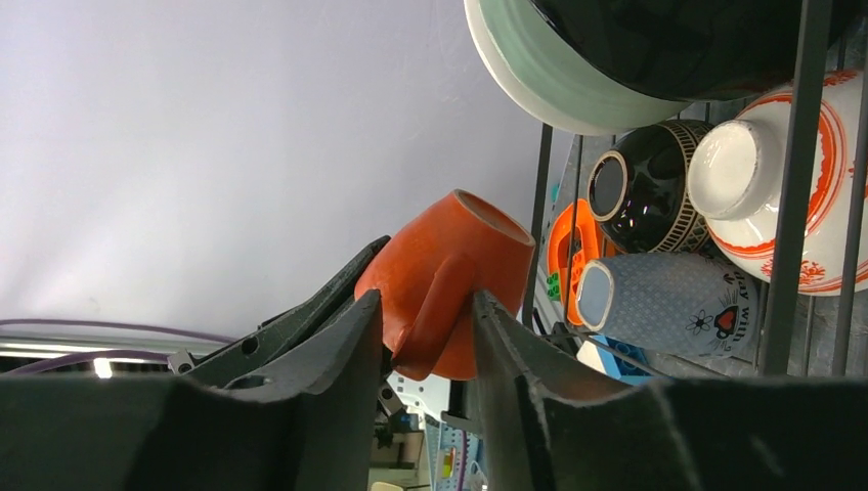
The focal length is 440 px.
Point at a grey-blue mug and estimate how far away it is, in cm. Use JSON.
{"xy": [665, 302], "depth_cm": 25.8}
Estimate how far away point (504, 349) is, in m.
0.092
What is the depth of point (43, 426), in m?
0.032
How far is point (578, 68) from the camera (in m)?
0.275
